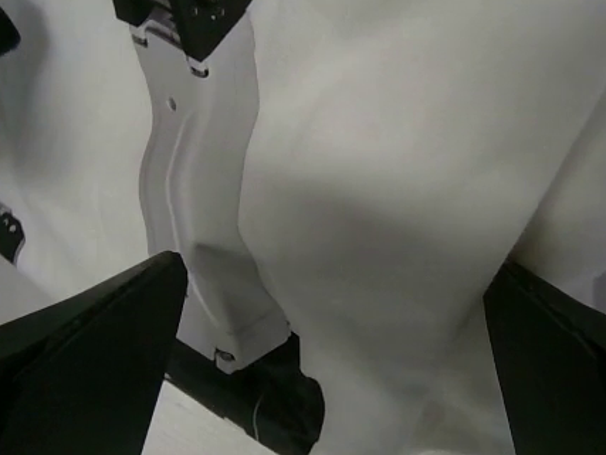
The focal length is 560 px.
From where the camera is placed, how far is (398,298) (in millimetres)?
135

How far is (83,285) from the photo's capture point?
210 millimetres

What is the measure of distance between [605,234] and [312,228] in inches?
2.66

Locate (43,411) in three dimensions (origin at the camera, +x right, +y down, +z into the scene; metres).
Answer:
(-0.039, 0.028, 0.088)

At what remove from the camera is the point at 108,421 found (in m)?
0.111

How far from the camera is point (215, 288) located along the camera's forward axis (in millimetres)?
160

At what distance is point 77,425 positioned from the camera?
9.9cm

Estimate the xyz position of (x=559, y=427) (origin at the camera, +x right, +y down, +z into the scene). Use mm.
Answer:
(45, 35, 94)

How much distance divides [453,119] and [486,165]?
1.2 centimetres

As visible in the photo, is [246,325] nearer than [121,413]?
No

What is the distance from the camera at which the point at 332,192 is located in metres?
0.133

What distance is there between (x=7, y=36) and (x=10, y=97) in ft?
0.152

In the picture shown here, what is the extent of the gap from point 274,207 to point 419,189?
40mm

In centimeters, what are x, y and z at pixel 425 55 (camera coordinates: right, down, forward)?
(2.6, -3.6, 11.3)

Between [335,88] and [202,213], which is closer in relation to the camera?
[335,88]

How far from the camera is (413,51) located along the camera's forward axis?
114 millimetres

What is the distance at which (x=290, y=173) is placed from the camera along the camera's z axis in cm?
13.9

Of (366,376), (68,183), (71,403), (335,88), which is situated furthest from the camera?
(68,183)

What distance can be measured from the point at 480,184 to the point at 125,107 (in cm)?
11.0

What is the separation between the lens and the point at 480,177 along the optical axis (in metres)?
0.115

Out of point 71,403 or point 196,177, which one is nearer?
point 71,403

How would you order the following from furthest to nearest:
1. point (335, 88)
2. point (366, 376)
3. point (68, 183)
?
point (68, 183)
point (366, 376)
point (335, 88)

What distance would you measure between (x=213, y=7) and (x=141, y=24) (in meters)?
0.028
